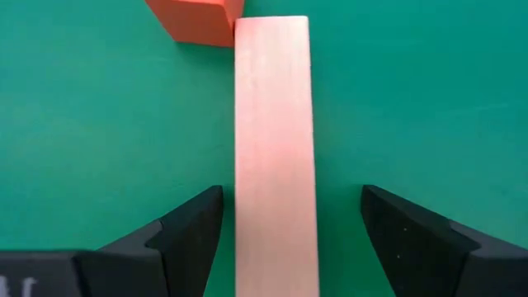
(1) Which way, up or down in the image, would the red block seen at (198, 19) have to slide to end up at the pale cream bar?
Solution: down
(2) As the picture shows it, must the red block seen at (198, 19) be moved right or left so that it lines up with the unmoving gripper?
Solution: right
